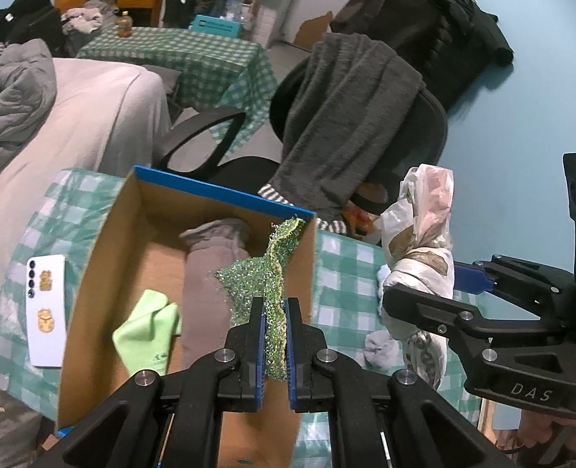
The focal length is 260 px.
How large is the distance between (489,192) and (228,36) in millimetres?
1838

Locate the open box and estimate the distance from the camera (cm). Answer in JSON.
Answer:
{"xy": [105, 249], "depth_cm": 22.8}

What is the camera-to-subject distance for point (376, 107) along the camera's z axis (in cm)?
54.5

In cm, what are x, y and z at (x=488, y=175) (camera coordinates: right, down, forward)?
(63.4, -18.4, 62.5)

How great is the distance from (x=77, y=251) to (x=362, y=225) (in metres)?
0.96

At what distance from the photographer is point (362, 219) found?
1.03 m

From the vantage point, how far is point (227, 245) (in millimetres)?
312

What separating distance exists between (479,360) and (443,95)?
1.08 m

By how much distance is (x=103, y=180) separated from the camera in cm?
34.2

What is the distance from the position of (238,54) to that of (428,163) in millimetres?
1285

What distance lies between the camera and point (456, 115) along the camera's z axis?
0.81 m

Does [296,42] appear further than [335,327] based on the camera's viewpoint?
Yes

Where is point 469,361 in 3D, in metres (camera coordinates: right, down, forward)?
(0.075, 0.051, 0.078)

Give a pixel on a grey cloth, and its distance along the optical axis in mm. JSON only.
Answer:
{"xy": [206, 287], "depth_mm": 281}

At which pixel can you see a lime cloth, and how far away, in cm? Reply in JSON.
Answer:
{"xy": [147, 333], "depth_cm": 26.3}

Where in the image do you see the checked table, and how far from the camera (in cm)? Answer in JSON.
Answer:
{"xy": [342, 265], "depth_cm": 42.3}

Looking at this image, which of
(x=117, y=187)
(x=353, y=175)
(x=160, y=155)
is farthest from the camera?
(x=353, y=175)

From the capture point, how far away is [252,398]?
6.4 cm

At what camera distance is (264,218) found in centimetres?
32.0

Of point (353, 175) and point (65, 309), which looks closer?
point (65, 309)

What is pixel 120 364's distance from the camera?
0.811ft

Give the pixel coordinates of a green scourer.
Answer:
(274, 291)
